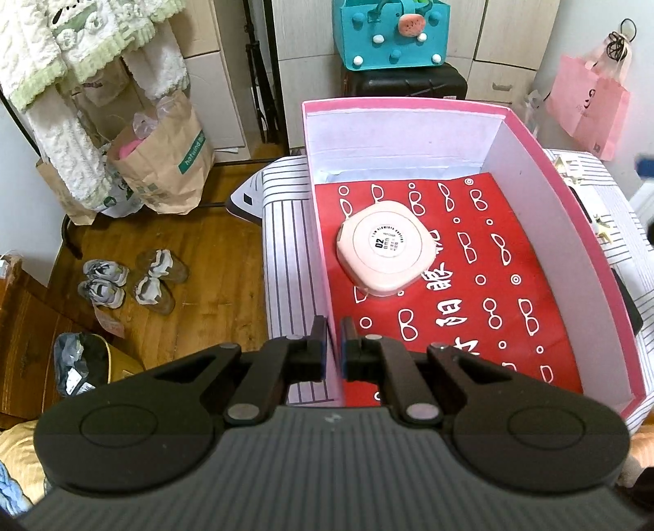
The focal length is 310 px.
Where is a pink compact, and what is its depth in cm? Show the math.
Pixel: (384, 248)
Opposite edges: (357, 212), (411, 283)
Size in pixels = √((411 − 357)² + (283 − 212)²) = 89 px
Physical size ≈ 7.5 cm
Distance = focal length × physical size / size in pixels = 310 × 7.5 / 89 = 26.1 cm
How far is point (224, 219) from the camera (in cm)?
110.5
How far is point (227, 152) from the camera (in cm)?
120.3
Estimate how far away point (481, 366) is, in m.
0.07
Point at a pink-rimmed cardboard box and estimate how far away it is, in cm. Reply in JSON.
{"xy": [357, 139], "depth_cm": 27.2}
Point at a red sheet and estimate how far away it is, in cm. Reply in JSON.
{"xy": [484, 299], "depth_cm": 23.4}
